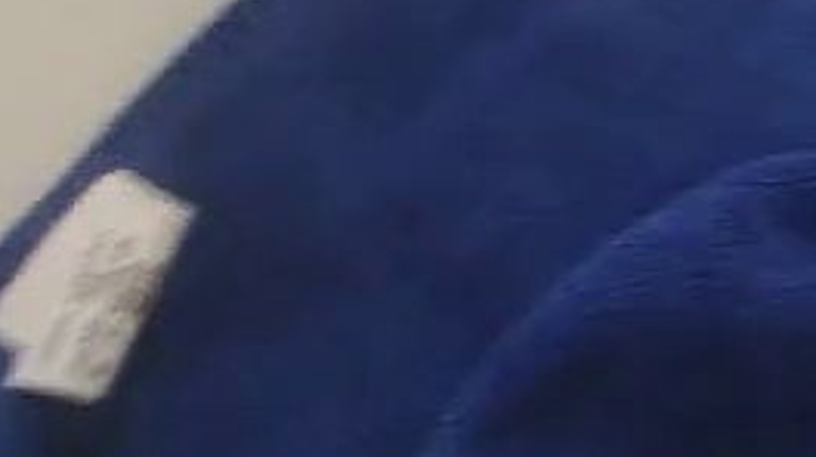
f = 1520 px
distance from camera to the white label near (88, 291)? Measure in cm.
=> 20.2 cm
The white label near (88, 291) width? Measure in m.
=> 0.018 m
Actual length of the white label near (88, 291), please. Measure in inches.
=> 1.3 in
